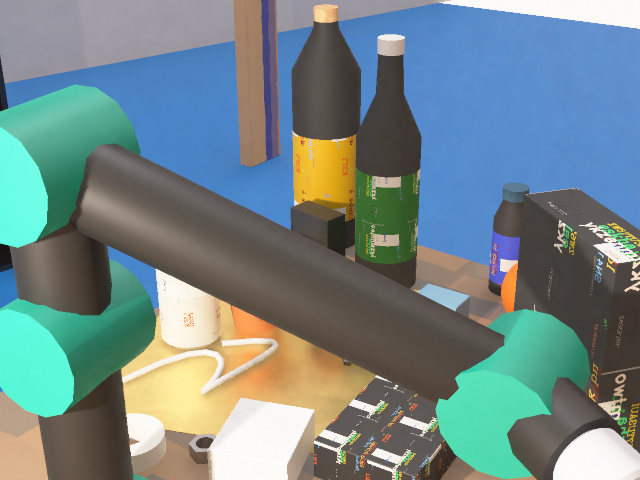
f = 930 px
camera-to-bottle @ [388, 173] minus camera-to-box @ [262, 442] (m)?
About 0.254 m.
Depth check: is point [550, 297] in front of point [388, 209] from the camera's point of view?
Yes.
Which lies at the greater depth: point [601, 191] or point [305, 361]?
Point [601, 191].
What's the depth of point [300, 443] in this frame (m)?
About 0.813 m.
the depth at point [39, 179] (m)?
About 0.552 m.
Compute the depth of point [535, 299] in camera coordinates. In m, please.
About 0.870 m.
